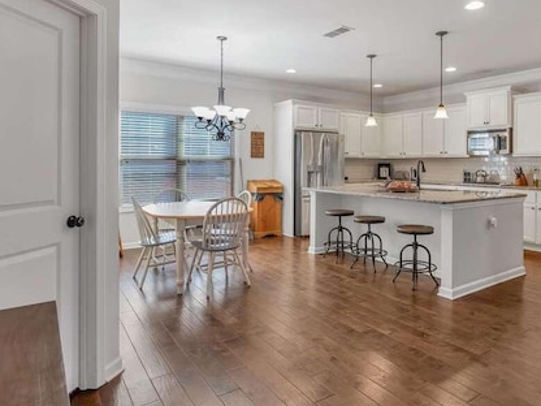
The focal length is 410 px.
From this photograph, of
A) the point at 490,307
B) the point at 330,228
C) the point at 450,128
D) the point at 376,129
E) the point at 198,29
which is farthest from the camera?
the point at 376,129

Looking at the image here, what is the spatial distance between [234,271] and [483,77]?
4958mm

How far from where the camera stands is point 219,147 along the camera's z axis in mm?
6771

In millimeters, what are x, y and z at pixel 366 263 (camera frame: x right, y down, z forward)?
(1174, 733, 4943)

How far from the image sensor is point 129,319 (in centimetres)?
348

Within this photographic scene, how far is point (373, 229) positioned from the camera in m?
5.09

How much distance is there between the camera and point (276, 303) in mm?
3689

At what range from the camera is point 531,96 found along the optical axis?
541 cm

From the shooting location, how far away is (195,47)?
5171 millimetres

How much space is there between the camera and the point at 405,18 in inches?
151

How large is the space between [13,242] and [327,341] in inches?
75.6

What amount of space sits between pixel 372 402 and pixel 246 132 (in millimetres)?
5384

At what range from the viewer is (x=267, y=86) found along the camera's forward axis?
7089 millimetres

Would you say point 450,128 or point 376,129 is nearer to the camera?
point 450,128

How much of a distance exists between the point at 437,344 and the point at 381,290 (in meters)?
1.19

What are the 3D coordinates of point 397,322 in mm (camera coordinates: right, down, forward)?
(993, 924, 3155)

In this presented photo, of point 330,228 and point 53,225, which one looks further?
point 330,228

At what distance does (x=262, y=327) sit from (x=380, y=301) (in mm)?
1126

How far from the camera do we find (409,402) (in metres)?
2.11

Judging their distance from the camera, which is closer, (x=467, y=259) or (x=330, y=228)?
(x=467, y=259)

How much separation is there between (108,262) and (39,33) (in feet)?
3.99

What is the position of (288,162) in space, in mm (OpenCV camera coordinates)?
(313, -694, 6882)

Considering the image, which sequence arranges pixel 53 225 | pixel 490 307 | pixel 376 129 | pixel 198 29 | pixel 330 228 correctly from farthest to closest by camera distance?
pixel 376 129 > pixel 330 228 > pixel 198 29 > pixel 490 307 > pixel 53 225
